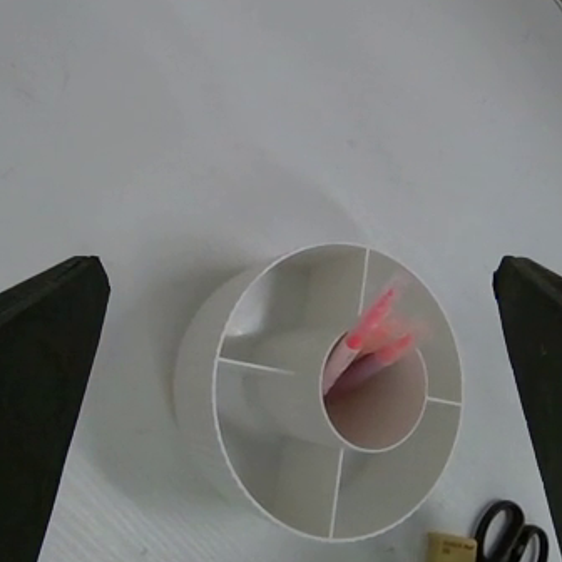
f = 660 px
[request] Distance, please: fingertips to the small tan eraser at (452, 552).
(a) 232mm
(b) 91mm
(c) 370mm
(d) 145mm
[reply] c
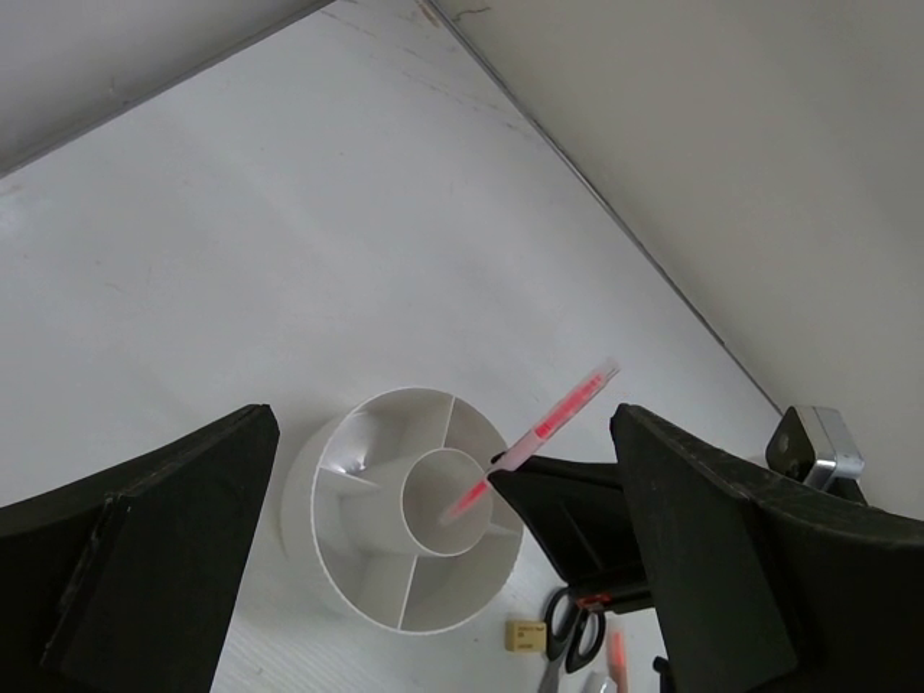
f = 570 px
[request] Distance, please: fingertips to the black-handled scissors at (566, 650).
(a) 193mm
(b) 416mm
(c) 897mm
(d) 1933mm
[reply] b
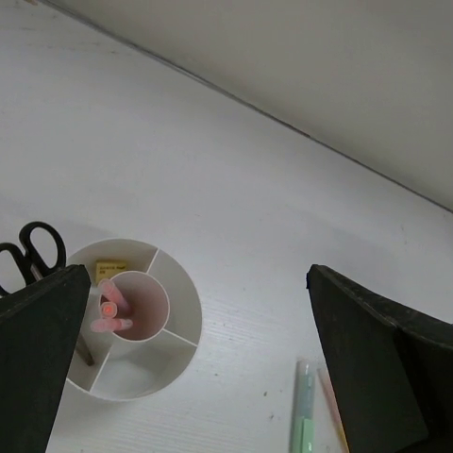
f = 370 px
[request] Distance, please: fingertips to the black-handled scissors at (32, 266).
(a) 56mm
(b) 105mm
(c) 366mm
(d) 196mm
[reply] d
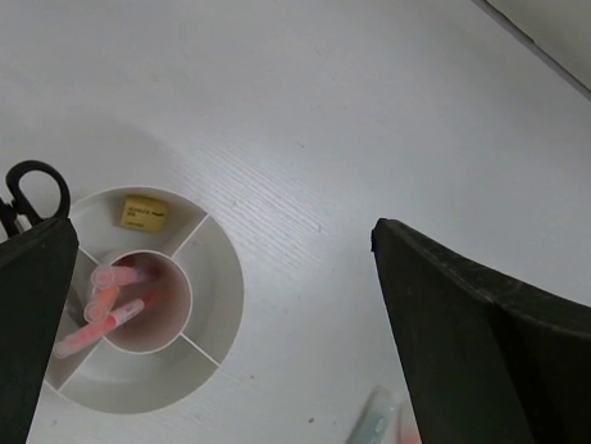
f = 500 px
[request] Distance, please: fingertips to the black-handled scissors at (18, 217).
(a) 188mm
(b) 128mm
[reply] a
